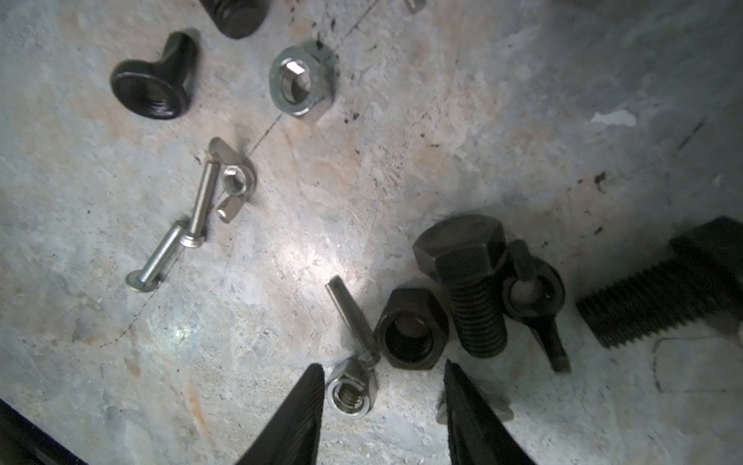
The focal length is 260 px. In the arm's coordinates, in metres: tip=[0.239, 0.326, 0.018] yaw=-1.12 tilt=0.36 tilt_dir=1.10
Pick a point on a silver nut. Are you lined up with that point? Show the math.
Silver nut: pixel (350, 396)
Going straight down, the gripper lands at: (382, 359)
Gap right in the image: about -0.012 m
Gap up in the image: about -0.015 m
Image right, in the arm's axes = (cos(yaw), sin(yaw)) = (cos(-1.12), sin(-1.12)) = (0.436, -0.900)
Image up, in the arm's axes = (-sin(yaw), cos(yaw)) = (0.900, 0.436)
Move = gap right * image right + gap up * image up = -0.012 * (0.436, -0.900) + (-0.015) * (0.900, 0.436) = (-0.019, 0.004) m
New position = tip + move = (0.239, 0.326) + (-0.019, 0.004) = (0.220, 0.330) m
Distance to move = sqrt((-0.019)^2 + 0.004^2) = 0.019 m
Lined up (within 0.02 m)? 0.019 < 0.02, so yes
